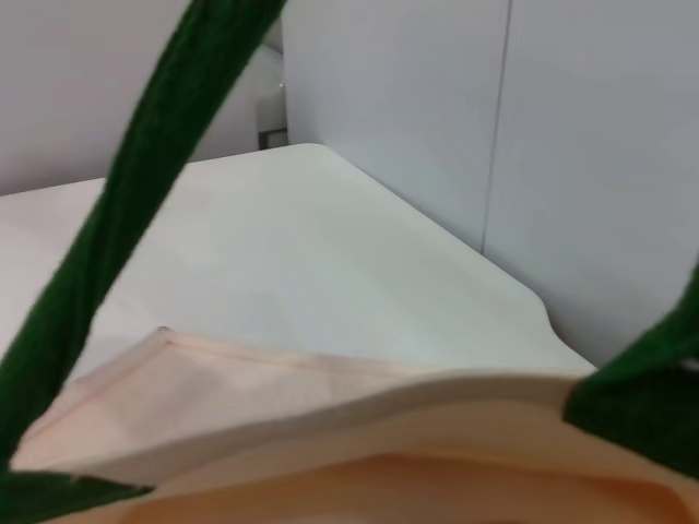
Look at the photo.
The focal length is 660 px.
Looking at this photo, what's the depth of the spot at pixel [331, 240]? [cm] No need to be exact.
58 cm

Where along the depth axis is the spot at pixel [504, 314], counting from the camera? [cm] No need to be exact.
48 cm

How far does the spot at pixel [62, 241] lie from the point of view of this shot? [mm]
573 mm

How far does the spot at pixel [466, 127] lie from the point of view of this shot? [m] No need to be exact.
0.53 m

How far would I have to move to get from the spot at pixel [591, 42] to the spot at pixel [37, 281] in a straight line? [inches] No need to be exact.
17 in

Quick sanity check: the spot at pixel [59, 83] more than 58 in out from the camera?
no

